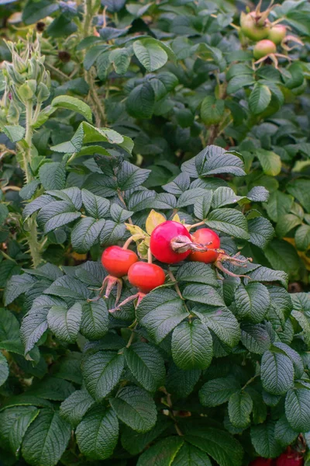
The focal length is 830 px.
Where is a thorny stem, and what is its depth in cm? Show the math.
Location: (28, 179)
Opposite edges: (28, 102), (34, 266)
Apparent size = √((34 − 28)² + (266 − 102)²) = 164 px
True size ≈ 11.0 cm
Distance from the camera = focal length × true size ÷ apparent size = 830 × 11.0 ÷ 164 = 55.7 cm
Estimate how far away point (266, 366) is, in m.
0.455
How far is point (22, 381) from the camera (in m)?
0.589
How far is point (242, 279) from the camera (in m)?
0.459
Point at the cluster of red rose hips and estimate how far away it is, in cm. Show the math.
Location: (164, 252)
Opposite edges: (104, 279), (218, 238)
Apparent size = √((218 − 104)² + (279 − 238)²) = 121 px
True size ≈ 6.4 cm
Distance from the camera = focal length × true size ÷ apparent size = 830 × 6.4 ÷ 121 = 43.9 cm
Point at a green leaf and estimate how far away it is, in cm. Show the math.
Location: (36, 321)
Opposite edges: (25, 352), (49, 297)
Apparent size = √((49 − 25)² + (352 − 297)²) = 60 px
True size ≈ 3.3 cm
Distance from the camera = focal length × true size ÷ apparent size = 830 × 3.3 ÷ 60 = 45.6 cm
